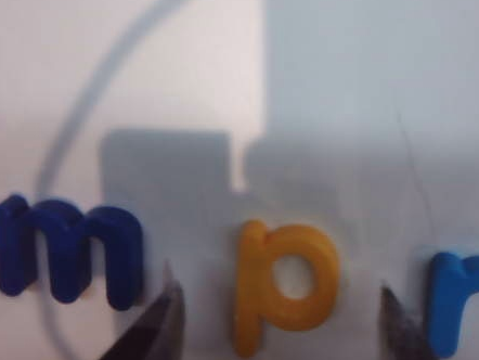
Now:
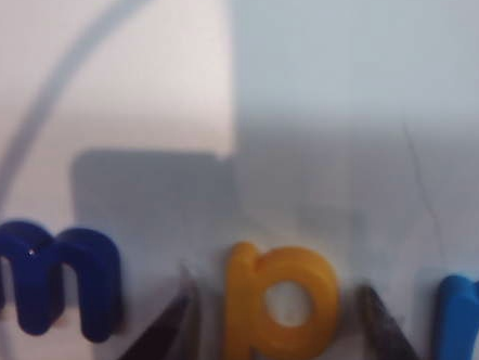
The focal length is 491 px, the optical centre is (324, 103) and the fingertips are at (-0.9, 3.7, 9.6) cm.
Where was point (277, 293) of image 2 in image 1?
[283, 265]
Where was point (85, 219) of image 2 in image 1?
[111, 198]
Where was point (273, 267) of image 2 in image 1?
[280, 242]
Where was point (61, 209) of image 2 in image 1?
[91, 190]
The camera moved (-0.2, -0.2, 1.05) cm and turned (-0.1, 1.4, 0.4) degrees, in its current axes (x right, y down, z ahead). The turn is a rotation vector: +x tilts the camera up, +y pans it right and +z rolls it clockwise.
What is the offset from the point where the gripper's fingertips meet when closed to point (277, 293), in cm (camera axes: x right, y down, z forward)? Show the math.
Match in image 1: (283, 265)
Lens distortion: small
Without the rotation = (283, 265) rotated by (0.1, -1.4, -0.4) degrees = (272, 265)
Parallax in y = 265 - 293 = -28 px
Pixels from centre = 265 - 103 = 162 px
Depth = (focal length * move down - pixels from centre * move ahead) / parallax = (491 * (-0.2) - 162 * 1.05) / (-28) = (-98.2 - 170.1) / (-28) = -268.3 / (-28) = 9.6 cm
Right of the camera = (x - centre x) * depth / focal length = (277 - 324) * 9.6 / 491 = -0.9 cm
Down from the camera = (y - centre y) * depth / focal length = (293 - 103) * 9.6 / 491 = 3.7 cm
From the fingertips = (right, down, depth) - fingertips = (-0.9, 3.7, 9.6) - (-0.9, 3.7, 9.6) = (0.0, 0.0, 0.0) cm
Between the fingers? yes
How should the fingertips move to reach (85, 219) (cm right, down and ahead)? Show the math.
Match in image 1: (111, 198)
Lens distortion: small
Without the rotation = (111, 198) rotated by (0.1, -1.4, -0.4) degrees = (97, 200)
Parallax in y = 200 - 219 = -19 px
Pixels from centre = 200 - 103 = 97 px
Depth = (focal length * move down - pixels from centre * move ahead) / parallax = (491 * (-0.2) - 97 * 1.05) / (-19) = (-98.2 - 101.85) / (-19) = -200.05 / (-19) = 10.5 cm
Right of the camera = (x - centre x) * depth / focal length = (85 - 324) * 10.5 / 491 = -5.1 cm
Down from the camera = (y - centre y) * depth / focal length = (219 - 103) * 10.5 / 491 = 2.5 cm
From the fingertips = (right, down, depth) - fingertips = (-5.1, 2.5, 10.5) - (-0.9, 3.7, 9.6) = (-4.2, -1.2, 0.9) cm
Between the fingers? maybe
